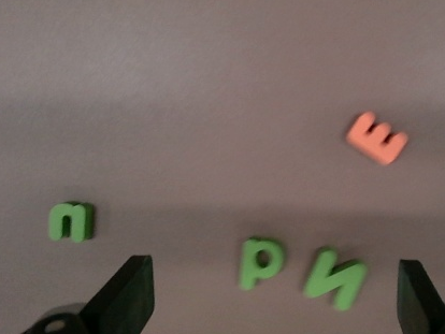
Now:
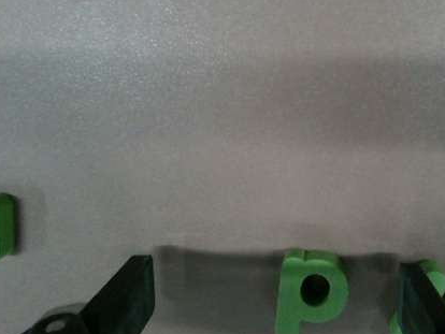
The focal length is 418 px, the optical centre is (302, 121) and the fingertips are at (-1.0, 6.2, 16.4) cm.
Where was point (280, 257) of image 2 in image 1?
[244, 240]
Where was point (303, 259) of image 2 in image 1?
[257, 240]
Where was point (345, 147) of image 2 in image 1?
[282, 177]
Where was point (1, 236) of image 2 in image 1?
[86, 227]
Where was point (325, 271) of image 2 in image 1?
[269, 247]
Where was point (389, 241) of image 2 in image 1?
[305, 232]
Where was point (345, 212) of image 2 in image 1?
[281, 214]
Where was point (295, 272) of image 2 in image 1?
[252, 248]
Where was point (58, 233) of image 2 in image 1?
[117, 226]
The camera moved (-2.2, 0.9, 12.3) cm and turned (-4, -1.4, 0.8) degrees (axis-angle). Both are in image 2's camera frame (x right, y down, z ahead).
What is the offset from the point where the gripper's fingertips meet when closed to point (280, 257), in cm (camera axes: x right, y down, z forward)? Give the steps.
Match in image 1: (244, 240)
Lens distortion: small
With the camera's turn undone = (244, 240) rotated by (4, 1.4, -0.8) degrees = (257, 209)
Disparity in y = 209 - 257 = -48 px
Pixels from centre = 209 - 121 = 88 px
Depth = (focal length × move down - pixels from centre × move ahead) / disparity = (418 × 0.9 - 88 × 12.3) / (-48) = (376.2 - 1082.4) / (-48) = -706.2 / (-48) = 14.7 cm
Right of the camera = (x - centre x) × depth / focal length = (280 - 302) × 14.7 / 418 = -0.8 cm
Down from the camera = (y - centre y) × depth / focal length = (257 - 121) × 14.7 / 418 = 4.8 cm
Offset = (right, down, depth) - fingertips = (-0.8, 4.8, 14.7) - (-1.0, 6.2, 16.4) = (0.2, -1.4, -1.7) cm
Is that point where the fingertips would close? maybe
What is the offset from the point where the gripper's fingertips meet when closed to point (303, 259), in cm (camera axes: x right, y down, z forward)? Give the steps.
Match in image 1: (257, 240)
Lens distortion: small
With the camera's turn undone = (257, 240) rotated by (4, 1.4, -0.8) degrees = (269, 209)
Disparity in y = 209 - 259 = -50 px
Pixels from centre = 209 - 121 = 88 px
Depth = (focal length × move down - pixels from centre × move ahead) / disparity = (418 × 0.9 - 88 × 12.3) / (-50) = (376.2 - 1082.4) / (-50) = -706.2 / (-50) = 14.1 cm
Right of the camera = (x - centre x) × depth / focal length = (303 - 302) × 14.1 / 418 = 0.0 cm
Down from the camera = (y - centre y) × depth / focal length = (259 - 121) × 14.1 / 418 = 4.7 cm
Offset = (right, down, depth) - fingertips = (0.0, 4.7, 14.1) - (-1.0, 6.2, 16.4) = (1.0, -1.5, -2.3) cm
Is that point where the fingertips would close? maybe
